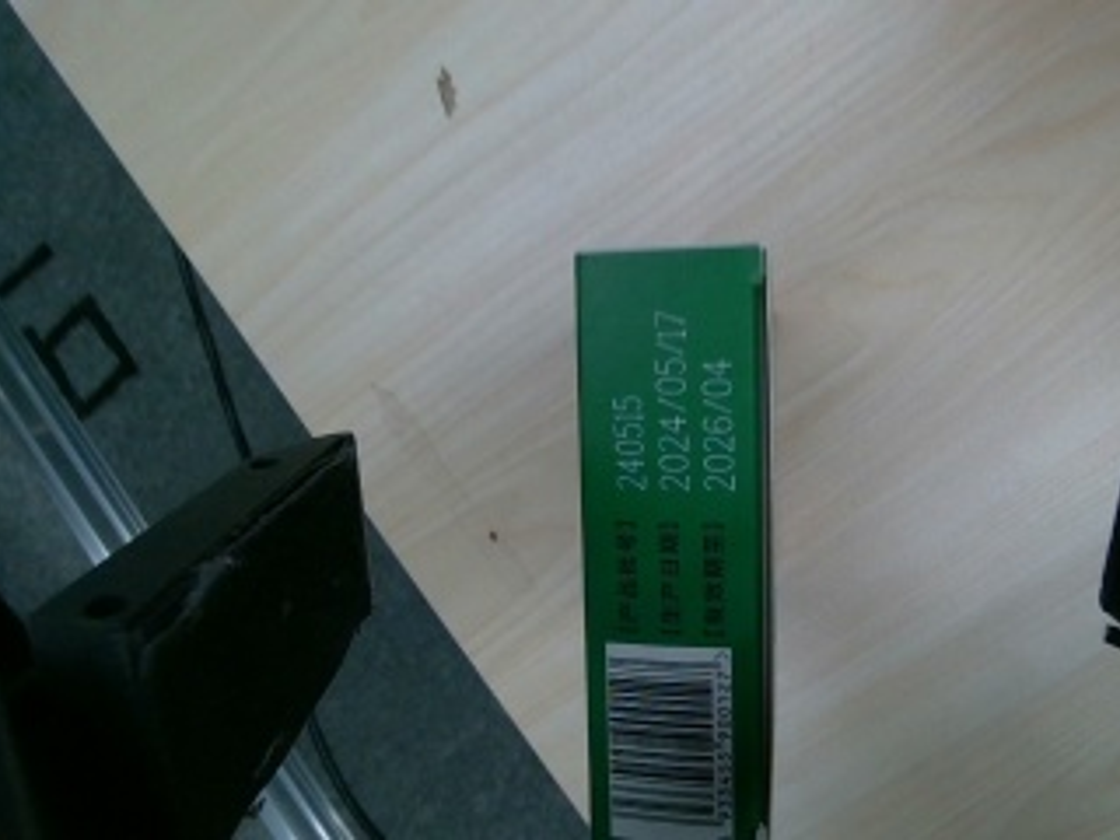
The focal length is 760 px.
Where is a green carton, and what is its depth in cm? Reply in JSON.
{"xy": [673, 306], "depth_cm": 10.8}
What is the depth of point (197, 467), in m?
0.977
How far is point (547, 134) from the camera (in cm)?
25.1
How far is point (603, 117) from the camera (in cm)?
24.8
